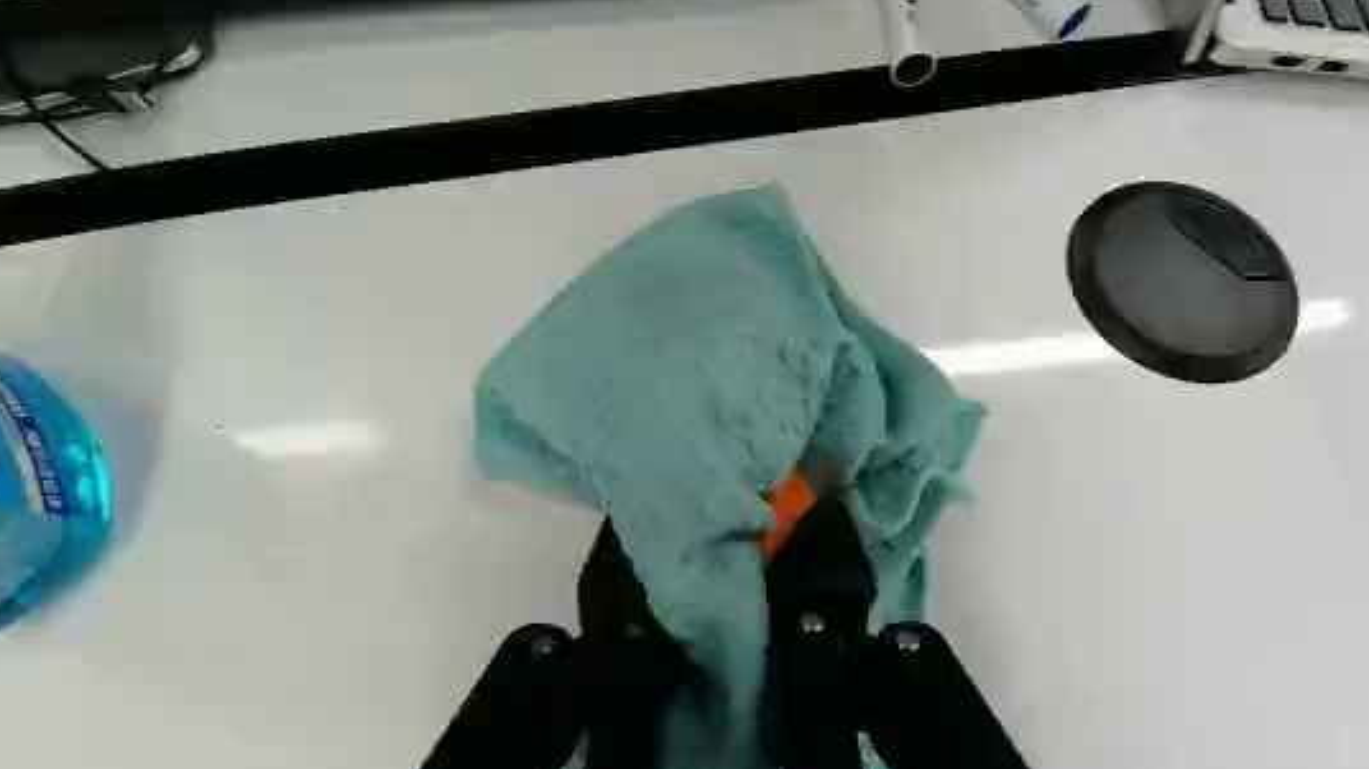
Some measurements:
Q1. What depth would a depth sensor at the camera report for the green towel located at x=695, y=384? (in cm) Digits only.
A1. 12.1

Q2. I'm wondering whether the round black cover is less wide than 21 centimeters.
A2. yes

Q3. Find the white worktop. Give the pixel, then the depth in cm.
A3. x=312, y=767, 18.5 centimeters

